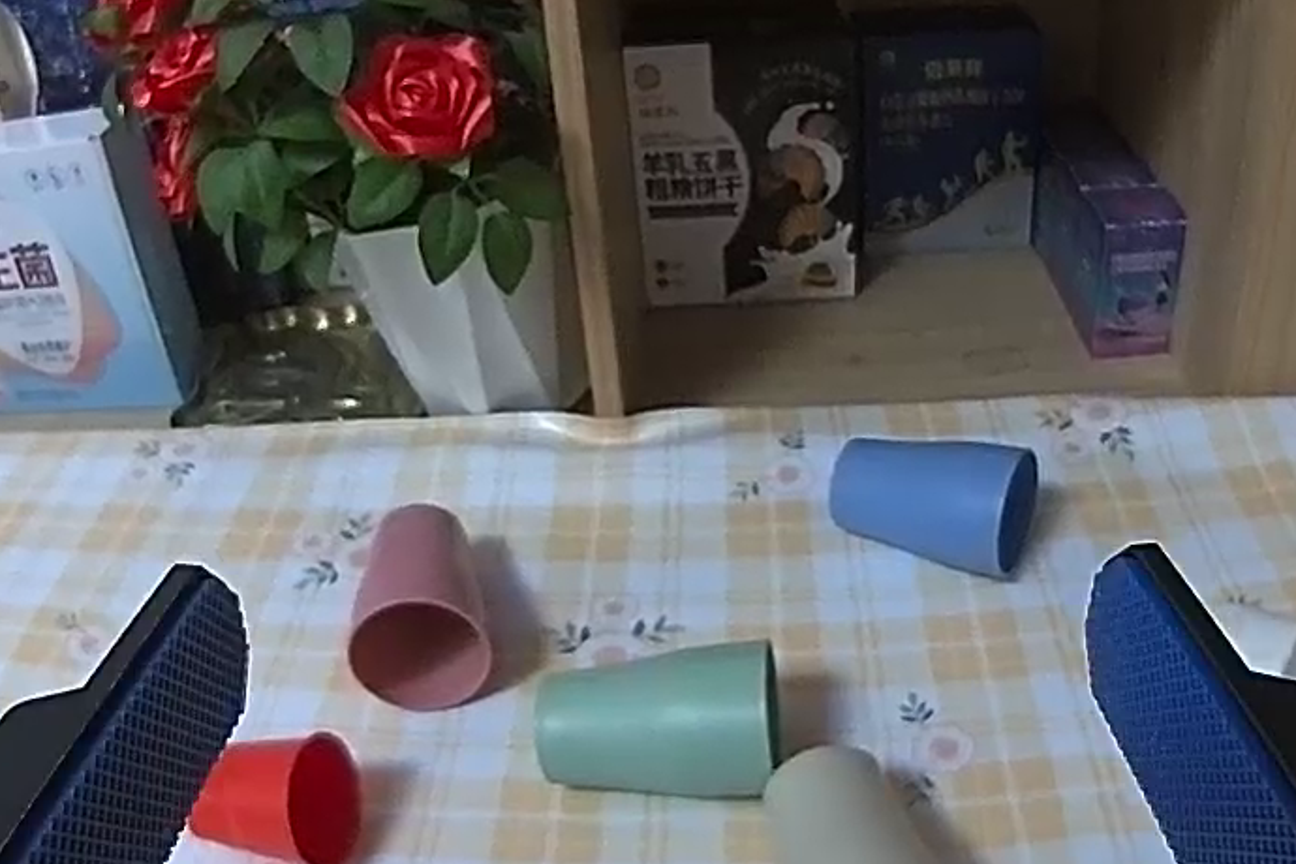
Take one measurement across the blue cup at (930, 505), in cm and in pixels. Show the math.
Real size ~ 6.4 cm
Opposite edges: (919, 556), (945, 442)
Size in pixels = sqrt((945 - 919)**2 + (556 - 442)**2) = 117 px
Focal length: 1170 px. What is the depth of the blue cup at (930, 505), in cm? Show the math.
Depth = focal length * real size / size in pixels = 1170 * 6.4 / 117 = 64.0 cm
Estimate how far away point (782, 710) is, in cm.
54.7
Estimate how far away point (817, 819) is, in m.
0.426
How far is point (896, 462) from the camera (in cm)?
62.6
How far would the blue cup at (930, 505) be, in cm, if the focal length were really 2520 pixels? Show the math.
Depth = focal length * real size / size in pixels = 2520 * 6.4 / 117 = 137.8 cm
